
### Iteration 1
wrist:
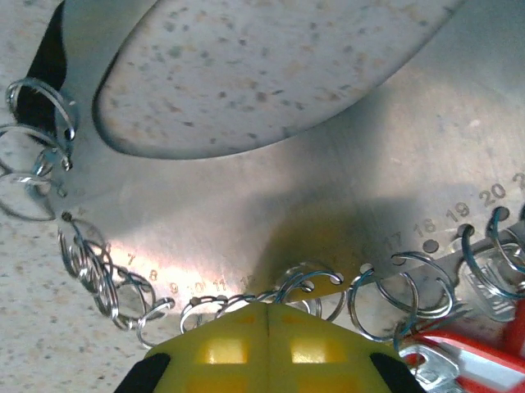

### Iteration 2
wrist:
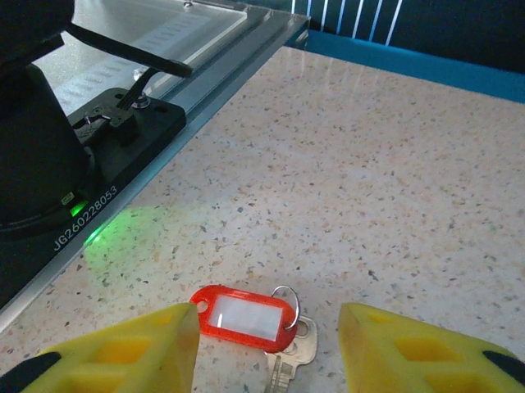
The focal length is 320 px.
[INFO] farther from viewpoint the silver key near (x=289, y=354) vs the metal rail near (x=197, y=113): The metal rail.
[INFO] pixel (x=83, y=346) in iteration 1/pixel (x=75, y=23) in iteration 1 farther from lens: Pixel (x=83, y=346) in iteration 1.
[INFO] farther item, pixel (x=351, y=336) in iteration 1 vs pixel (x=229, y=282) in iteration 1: Pixel (x=229, y=282) in iteration 1.
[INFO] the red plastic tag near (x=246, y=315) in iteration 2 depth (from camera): 13.9 centimeters.
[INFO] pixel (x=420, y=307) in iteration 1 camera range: 10.5 centimeters.
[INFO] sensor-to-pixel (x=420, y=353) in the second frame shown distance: 7.2 centimeters.
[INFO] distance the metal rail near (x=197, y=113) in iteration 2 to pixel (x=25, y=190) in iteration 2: 12.8 centimeters.
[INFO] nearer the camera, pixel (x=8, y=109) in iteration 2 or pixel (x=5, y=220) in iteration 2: Pixel (x=8, y=109) in iteration 2.
